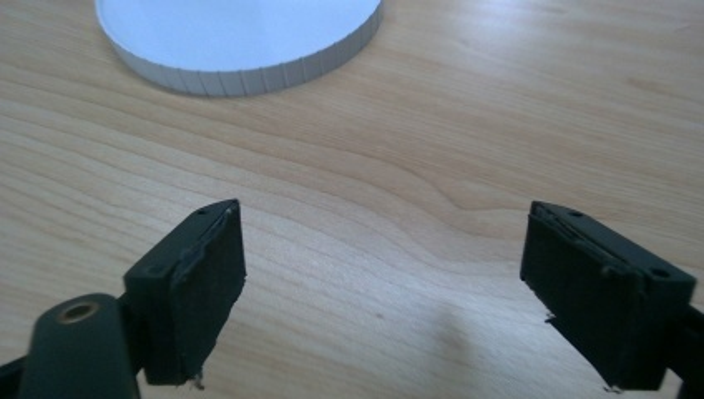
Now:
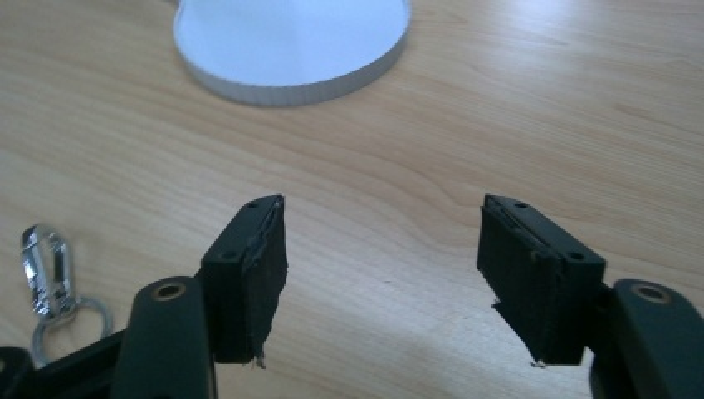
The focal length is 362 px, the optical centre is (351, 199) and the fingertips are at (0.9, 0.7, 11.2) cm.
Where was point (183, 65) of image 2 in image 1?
[110, 49]
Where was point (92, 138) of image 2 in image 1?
out of view
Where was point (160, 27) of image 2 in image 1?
[79, 3]
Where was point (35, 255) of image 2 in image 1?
out of view
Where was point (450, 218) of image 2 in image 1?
[451, 226]
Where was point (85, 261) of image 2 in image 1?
out of view
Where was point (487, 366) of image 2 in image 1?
out of view
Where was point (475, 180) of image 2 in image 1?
[477, 176]
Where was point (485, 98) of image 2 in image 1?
[479, 77]
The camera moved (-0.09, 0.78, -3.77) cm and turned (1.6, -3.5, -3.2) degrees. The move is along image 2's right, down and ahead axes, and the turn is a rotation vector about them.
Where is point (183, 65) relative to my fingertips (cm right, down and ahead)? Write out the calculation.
Same point in image 1: (110, 49)
Lens distortion: small
Without the rotation = (110, 49) rotated by (-1.6, 3.5, 3.2) degrees = (151, 54)
Disparity in x = 151 − 183 = -32 px
Pixels from centre = 151 − 351 = -200 px
Depth = (focal length × move right − pixels from centre × move ahead) ÷ disparity = (362 × (-0.09) − (-200) × (-3.77)) ÷ (-32) = (-32.58 − 754) ÷ (-32) = -786.58 ÷ (-32) = 24.6 cm
Right of the camera = (x − centre x) × depth ÷ focal length = (183 − 351) × 24.6 ÷ 362 = -11.4 cm
Down from the camera = (y − centre y) × depth ÷ focal length = (65 − 199) × 24.6 ÷ 362 = -9.1 cm
From the fingertips = (right, down, depth) − fingertips = (-11.4, -9.1, 24.6) − (0.9, 0.7, 11.2) = (-12.3, -9.8, 13.4) cm
Would closing now pinch that exact spot? no
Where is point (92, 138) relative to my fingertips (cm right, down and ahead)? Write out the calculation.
Same point in image 1: out of view, so can't triangulate
Estimated depth ≈ 21.6 cm
Right of the camera ≈ -15.6 cm
Down from the camera ≈ -3.6 cm
From the fingertips = (right, down, depth) − fingertips = (-15.6, -3.6, 21.6) − (0.9, 0.7, 11.2) = (-16.5, -4.3, 10.4) cm
Would closing now pinch that exact spot? no
